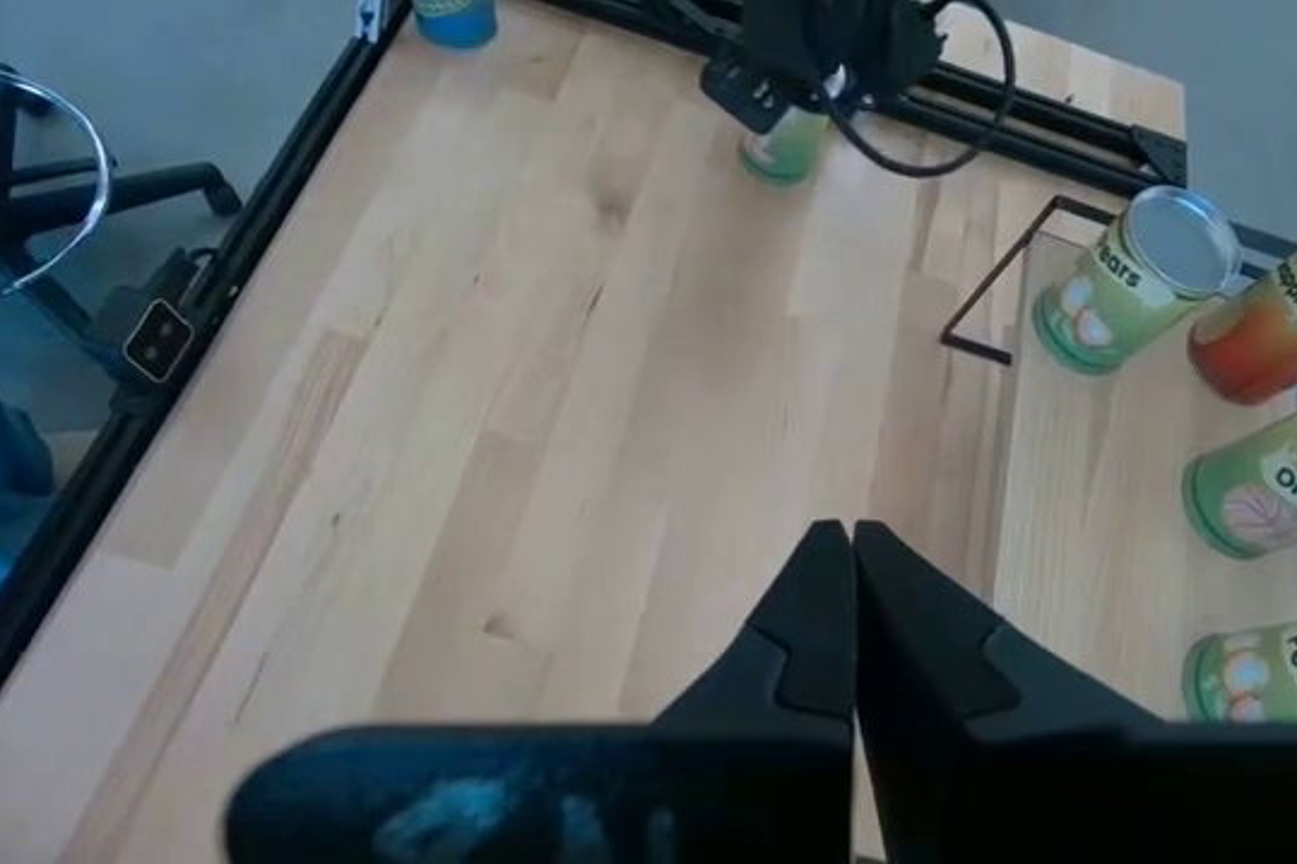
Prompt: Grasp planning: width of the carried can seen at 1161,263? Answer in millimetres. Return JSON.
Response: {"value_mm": 60}

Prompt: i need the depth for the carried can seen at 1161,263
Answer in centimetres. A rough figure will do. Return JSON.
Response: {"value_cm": 41}

